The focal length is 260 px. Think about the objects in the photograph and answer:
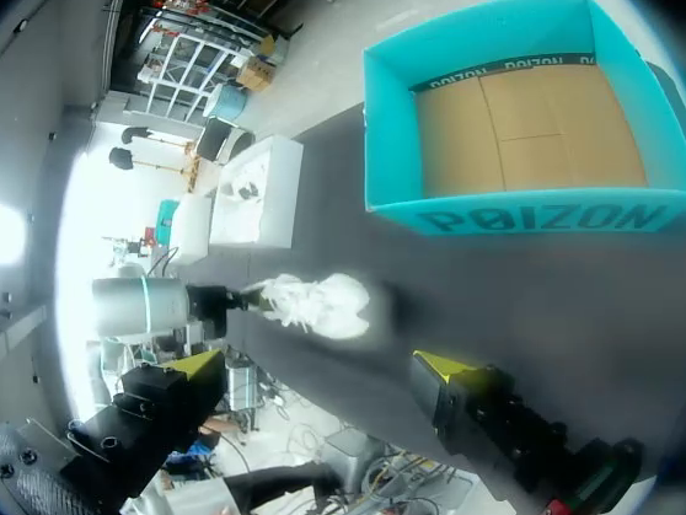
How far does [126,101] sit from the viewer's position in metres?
2.77

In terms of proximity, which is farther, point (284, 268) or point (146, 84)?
point (146, 84)

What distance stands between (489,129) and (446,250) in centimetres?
21.0

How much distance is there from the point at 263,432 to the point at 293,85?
11.699 ft

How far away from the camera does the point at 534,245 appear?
0.939ft

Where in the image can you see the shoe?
(310, 304)

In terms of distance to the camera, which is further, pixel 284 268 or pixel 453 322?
pixel 284 268

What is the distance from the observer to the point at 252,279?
78.1 cm

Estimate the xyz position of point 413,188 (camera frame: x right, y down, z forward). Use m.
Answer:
(0.110, -0.106, 0.382)

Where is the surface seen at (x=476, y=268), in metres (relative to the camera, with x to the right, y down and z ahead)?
(0.196, 0.016, 0.345)

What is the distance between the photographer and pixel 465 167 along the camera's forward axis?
359mm

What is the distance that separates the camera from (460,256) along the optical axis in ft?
1.20

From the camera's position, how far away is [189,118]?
3.75 meters

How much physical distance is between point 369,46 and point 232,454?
484.7cm

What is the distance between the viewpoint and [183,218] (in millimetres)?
1083

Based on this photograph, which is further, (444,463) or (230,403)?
(230,403)

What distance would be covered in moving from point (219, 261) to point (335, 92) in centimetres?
165.0

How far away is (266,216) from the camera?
0.60 m
